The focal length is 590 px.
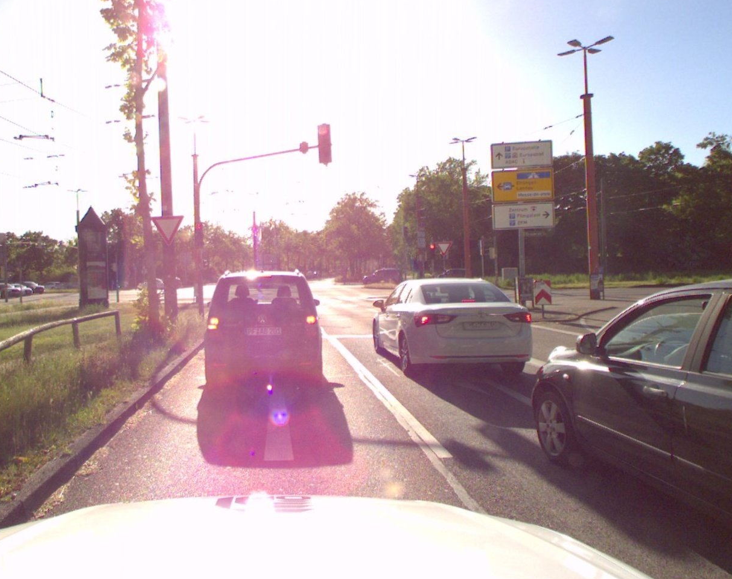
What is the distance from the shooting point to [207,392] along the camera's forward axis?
7.64m

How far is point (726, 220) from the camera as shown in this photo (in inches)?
2699

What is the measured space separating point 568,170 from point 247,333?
220 ft

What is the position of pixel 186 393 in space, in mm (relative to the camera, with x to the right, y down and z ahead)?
(-2421, 1368, 7477)

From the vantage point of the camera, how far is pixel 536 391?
18.1ft

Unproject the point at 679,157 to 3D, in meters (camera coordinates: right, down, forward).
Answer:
(33.20, -14.38, 71.74)

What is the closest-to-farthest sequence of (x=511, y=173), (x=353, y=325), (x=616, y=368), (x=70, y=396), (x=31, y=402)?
(x=616, y=368), (x=31, y=402), (x=70, y=396), (x=353, y=325), (x=511, y=173)

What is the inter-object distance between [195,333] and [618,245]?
6387 centimetres

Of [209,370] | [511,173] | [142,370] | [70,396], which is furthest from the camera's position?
[511,173]

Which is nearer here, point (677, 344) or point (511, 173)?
point (677, 344)

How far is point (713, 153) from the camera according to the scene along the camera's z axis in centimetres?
7169

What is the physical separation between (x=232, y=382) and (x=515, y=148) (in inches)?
709

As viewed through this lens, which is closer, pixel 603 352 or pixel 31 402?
pixel 603 352

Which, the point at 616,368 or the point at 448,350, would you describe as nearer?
the point at 616,368

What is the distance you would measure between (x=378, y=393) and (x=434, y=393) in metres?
0.75

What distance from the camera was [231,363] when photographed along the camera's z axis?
794 centimetres

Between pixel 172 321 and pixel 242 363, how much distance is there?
226 inches

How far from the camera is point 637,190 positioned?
67893 millimetres

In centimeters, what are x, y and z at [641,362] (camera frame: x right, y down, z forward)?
(172, 46, 424)

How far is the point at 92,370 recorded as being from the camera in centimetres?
683

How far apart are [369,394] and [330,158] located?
10744mm

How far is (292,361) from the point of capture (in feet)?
26.2

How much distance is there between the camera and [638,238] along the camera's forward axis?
71.2m
